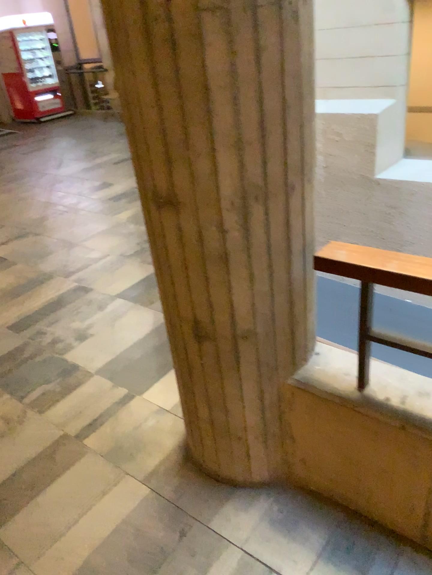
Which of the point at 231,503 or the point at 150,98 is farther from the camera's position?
the point at 231,503

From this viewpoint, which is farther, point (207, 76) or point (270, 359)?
point (270, 359)

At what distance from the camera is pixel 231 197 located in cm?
122

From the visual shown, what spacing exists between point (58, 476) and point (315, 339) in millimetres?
1148

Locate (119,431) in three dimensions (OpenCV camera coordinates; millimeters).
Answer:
(-414, 650, 2068)

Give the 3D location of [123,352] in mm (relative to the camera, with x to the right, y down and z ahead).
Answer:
(-493, 386, 2580)

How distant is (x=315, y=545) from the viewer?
60.4 inches

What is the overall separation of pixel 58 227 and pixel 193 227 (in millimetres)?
3490

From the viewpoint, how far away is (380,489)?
1509mm

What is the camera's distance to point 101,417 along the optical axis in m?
2.16

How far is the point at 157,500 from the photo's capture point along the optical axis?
68.5 inches

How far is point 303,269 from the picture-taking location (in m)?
1.45

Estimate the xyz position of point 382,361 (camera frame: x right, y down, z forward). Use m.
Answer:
(0.55, 0.26, 1.56)

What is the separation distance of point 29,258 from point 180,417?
7.82 ft

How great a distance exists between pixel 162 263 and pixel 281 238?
1.18ft

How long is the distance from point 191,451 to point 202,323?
0.67m

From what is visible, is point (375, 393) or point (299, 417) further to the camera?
point (299, 417)

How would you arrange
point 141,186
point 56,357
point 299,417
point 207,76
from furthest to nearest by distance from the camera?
point 56,357 → point 299,417 → point 141,186 → point 207,76

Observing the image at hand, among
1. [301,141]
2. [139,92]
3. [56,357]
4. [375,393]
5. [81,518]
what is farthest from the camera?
[56,357]

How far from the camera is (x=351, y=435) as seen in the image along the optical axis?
149cm

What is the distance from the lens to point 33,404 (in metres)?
2.30

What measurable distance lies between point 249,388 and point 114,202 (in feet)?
12.4

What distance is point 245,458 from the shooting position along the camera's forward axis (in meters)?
1.71
